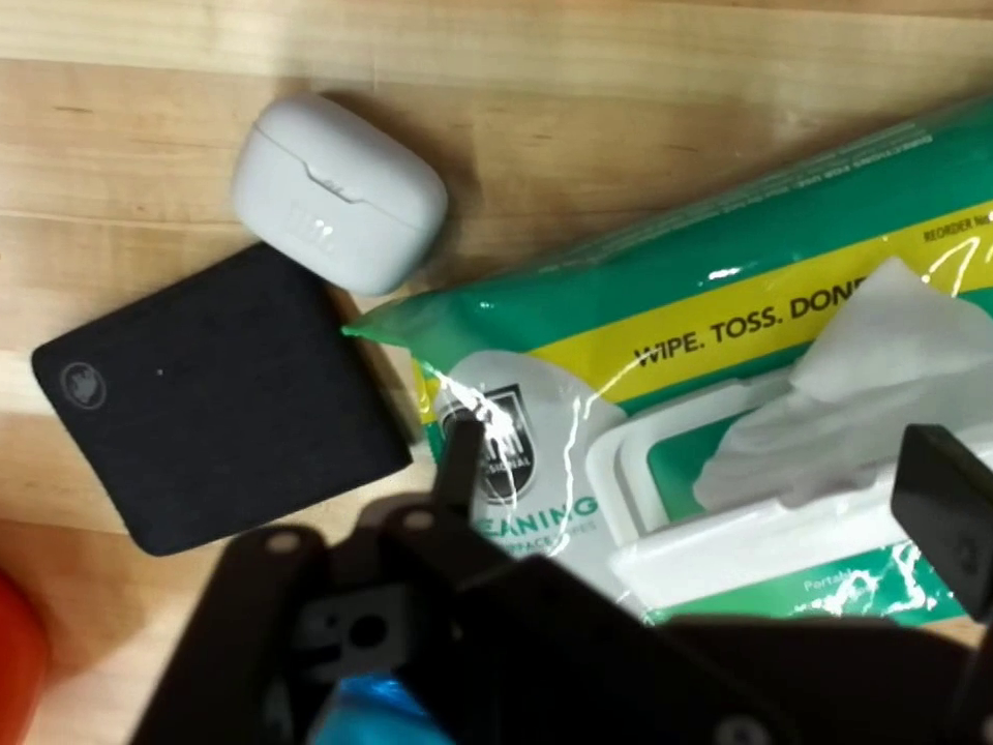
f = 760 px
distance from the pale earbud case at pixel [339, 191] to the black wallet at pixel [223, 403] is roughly 9.4 centimetres
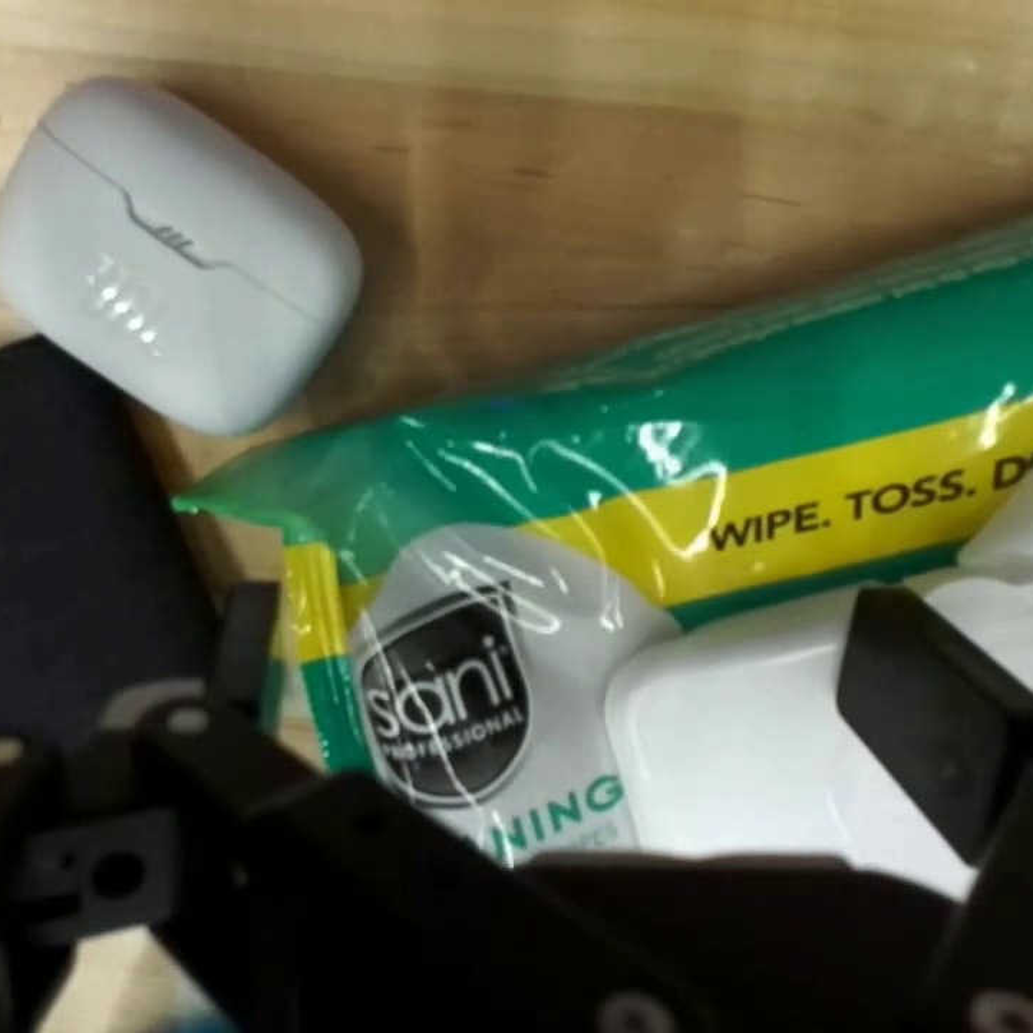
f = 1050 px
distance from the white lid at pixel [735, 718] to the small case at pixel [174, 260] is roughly 11.5 centimetres
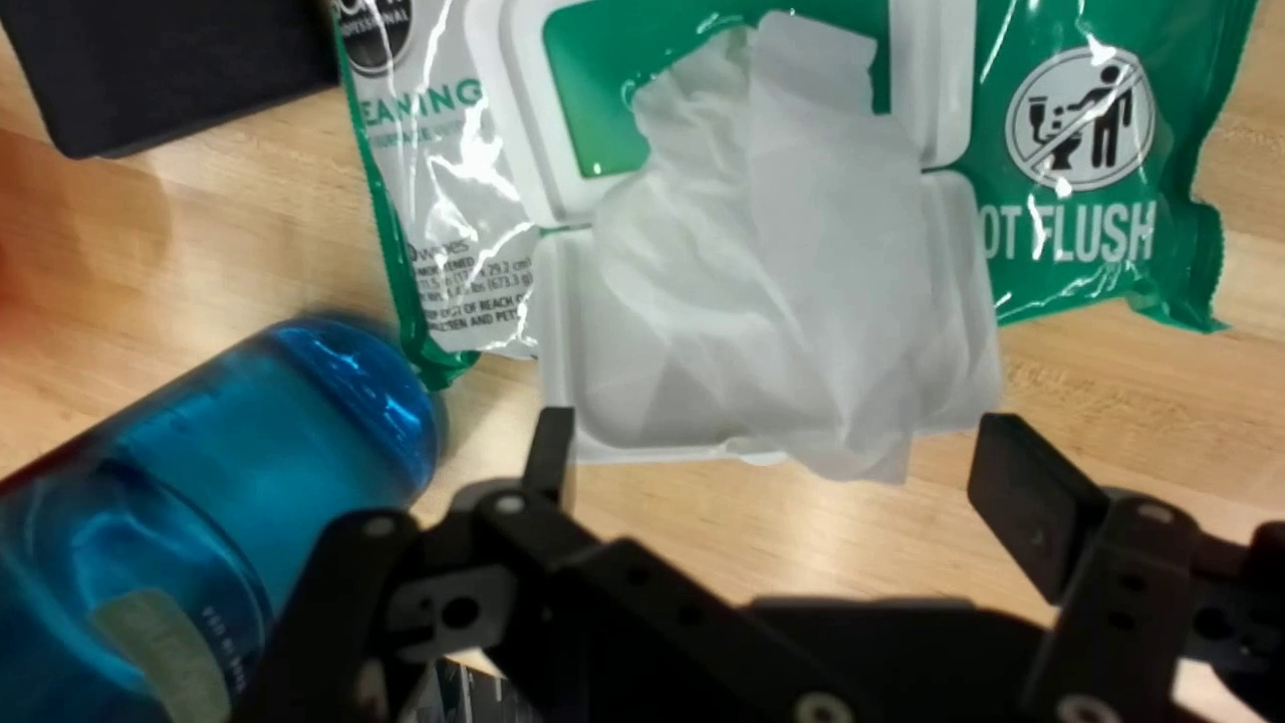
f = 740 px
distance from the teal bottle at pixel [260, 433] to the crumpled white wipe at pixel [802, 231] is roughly 17.3 centimetres
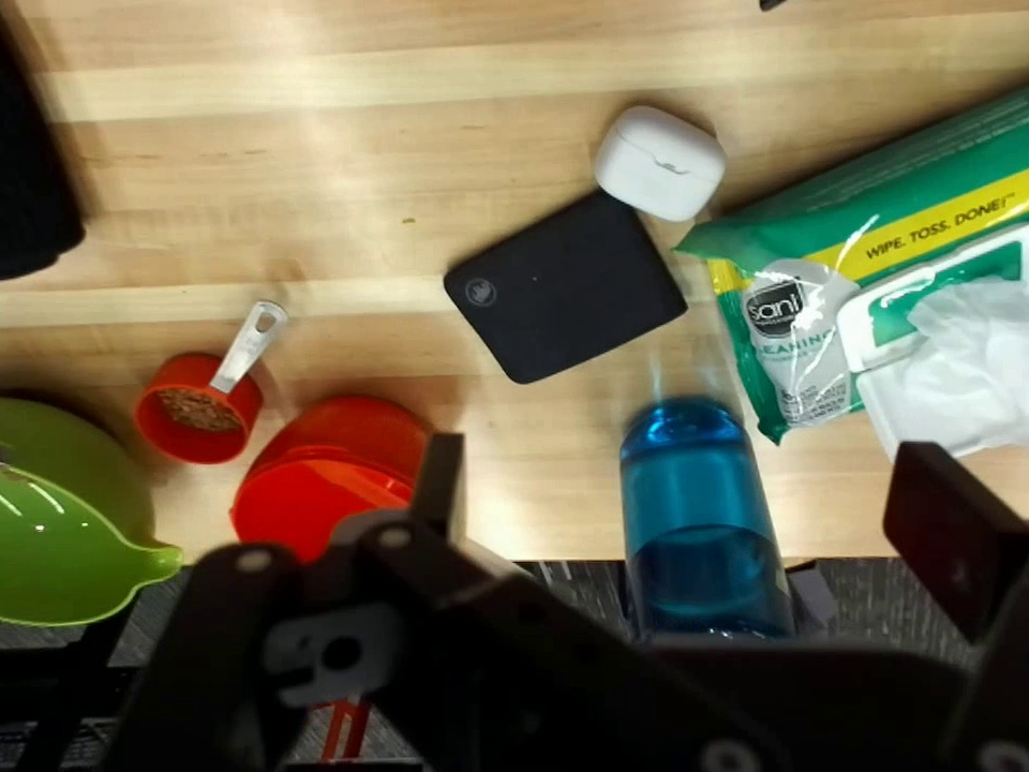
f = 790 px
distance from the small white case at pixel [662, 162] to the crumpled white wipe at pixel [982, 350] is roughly 18.7 centimetres
